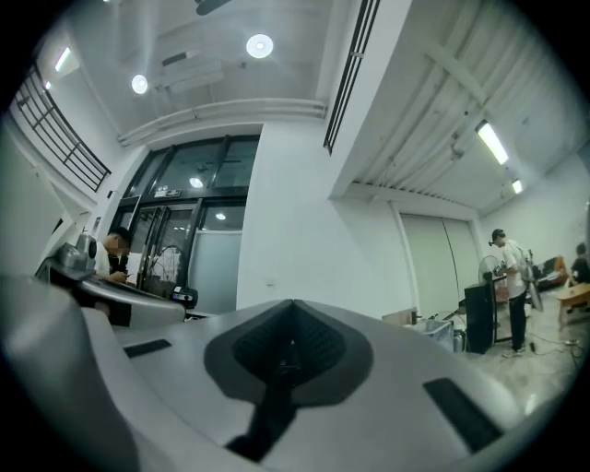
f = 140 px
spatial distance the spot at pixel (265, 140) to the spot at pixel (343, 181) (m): 1.80
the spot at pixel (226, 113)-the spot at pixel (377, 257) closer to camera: spot at pixel (377, 257)
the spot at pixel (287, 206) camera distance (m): 1.85
